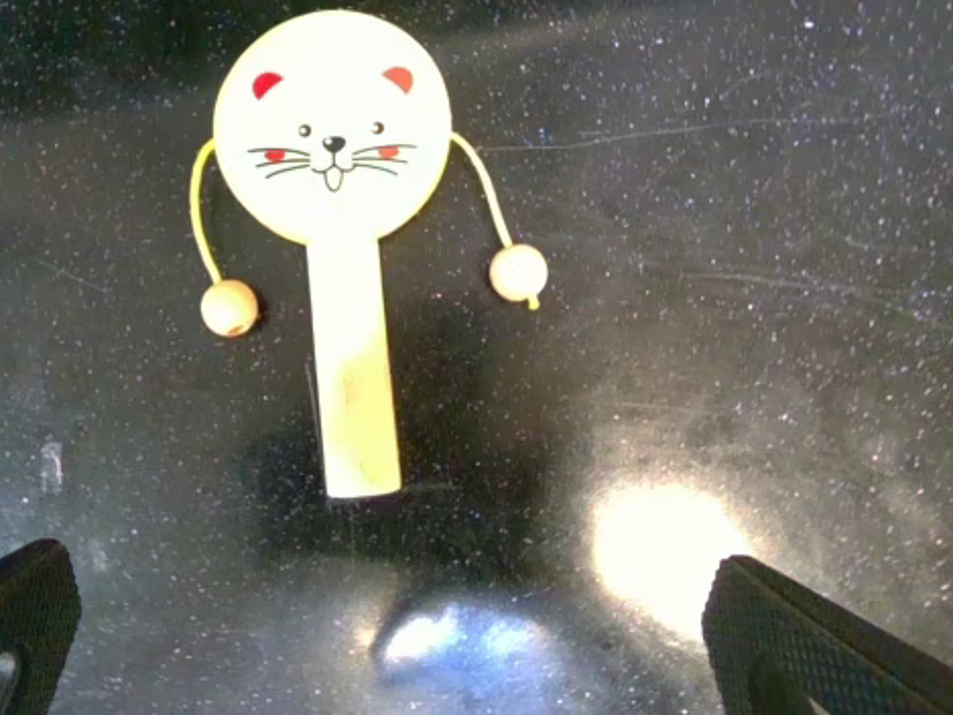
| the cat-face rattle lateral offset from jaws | 0.012 m to the left |
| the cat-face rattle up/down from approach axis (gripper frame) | 0.053 m up |
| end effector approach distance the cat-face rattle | 0.063 m |
